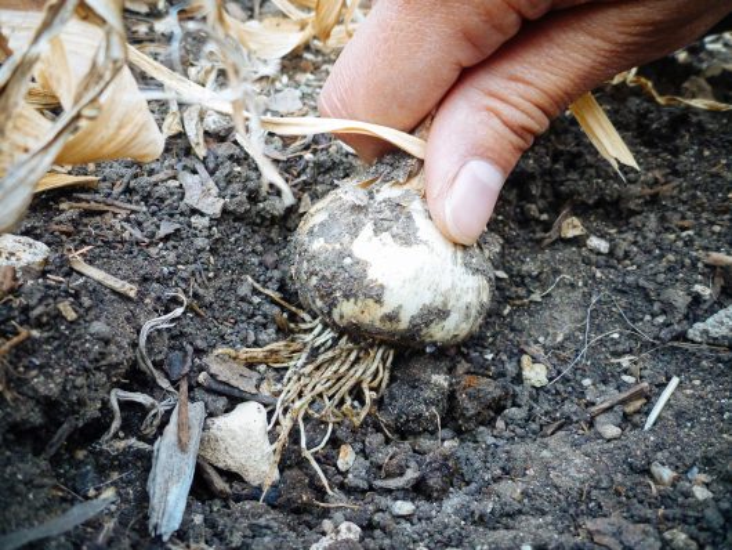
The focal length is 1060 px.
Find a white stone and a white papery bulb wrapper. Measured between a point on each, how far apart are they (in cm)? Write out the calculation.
White stone: at (241, 444), depth ≈ 23.0 cm
White papery bulb wrapper: at (388, 268), depth ≈ 23.7 cm
Gap in the image plane ≈ 5.0 cm
Depth gap = 23.7 - 23.0 = 0.7 cm
Distance = √(gap in the image plane² + depth gap²) = √(5.0² + 0.7²) = 5.0 cm
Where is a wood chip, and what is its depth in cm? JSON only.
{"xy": [173, 473], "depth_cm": 21.8}
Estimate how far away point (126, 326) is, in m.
0.229
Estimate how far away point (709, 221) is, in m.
0.276
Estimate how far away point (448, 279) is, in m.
0.240
